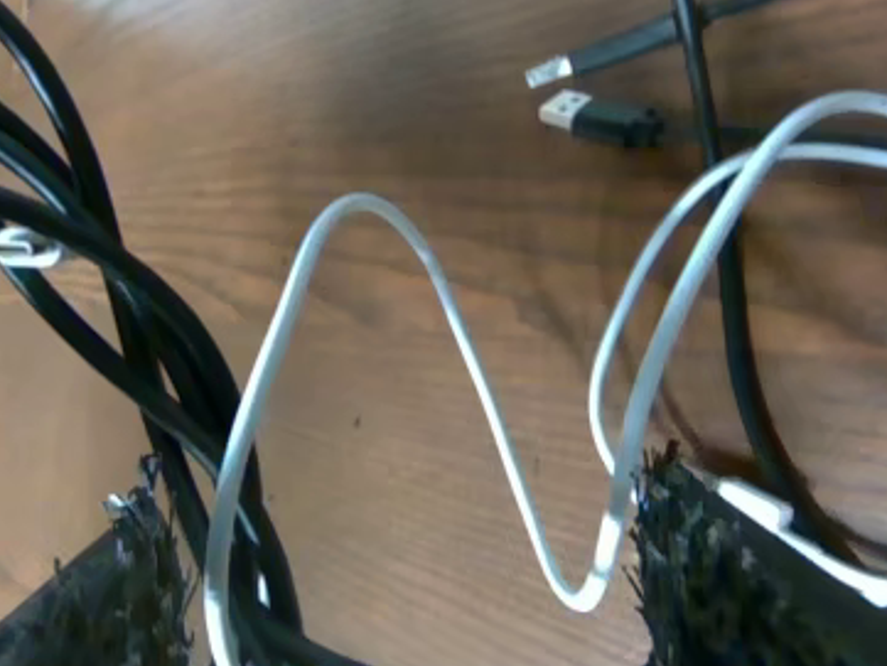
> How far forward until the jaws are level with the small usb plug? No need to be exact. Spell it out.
One hundred forty-six millimetres.
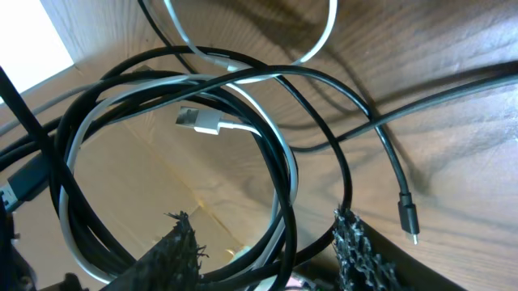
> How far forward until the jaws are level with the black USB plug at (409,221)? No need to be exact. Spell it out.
Sixty-four millimetres.
